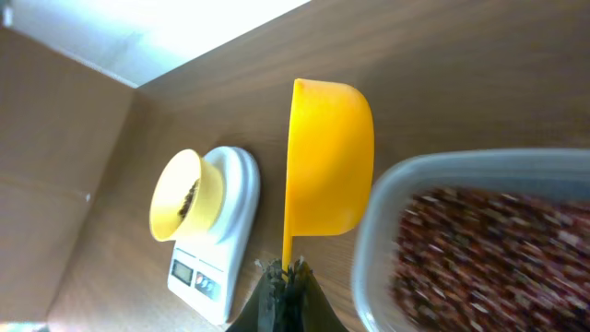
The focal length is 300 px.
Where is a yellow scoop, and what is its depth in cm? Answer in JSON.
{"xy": [330, 152], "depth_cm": 9.8}
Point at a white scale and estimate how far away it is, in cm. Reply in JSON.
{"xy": [207, 254], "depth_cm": 39.3}
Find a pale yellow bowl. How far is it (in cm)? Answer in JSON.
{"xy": [187, 169], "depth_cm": 42.4}
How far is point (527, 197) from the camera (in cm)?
16.6
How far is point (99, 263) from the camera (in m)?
0.746
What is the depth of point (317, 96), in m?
0.106
